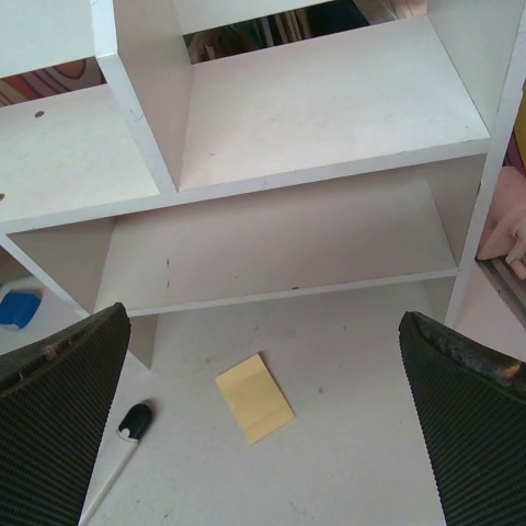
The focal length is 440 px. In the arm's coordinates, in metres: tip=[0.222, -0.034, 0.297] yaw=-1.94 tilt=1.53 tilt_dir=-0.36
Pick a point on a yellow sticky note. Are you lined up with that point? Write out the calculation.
Yellow sticky note: pixel (259, 404)
Where the gripper would land if lowered straight down: (336, 485)
Gap right in the picture ≈ -0.071 m
Gap up in the picture ≈ 0.075 m
Picture right, in the arm's axes = (cos(yaw), sin(yaw)) = (cos(-1.94), sin(-1.94)) = (-0.361, -0.933)
Picture up, in the arm's axes = (-sin(yaw), cos(yaw)) = (0.933, -0.361)
Move = gap right * picture right + gap up * picture up = -0.071 * (-0.361, -0.933) + 0.075 * (0.933, -0.361) = (0.096, 0.039) m
New position = tip + move = (0.222, -0.034) + (0.096, 0.039) = (0.318, 0.005) m
Distance to move = sqrt(0.096^2 + 0.039^2) = 0.104 m
Lined up (within 0.02 m)? 0.104 >= 0.02, so no
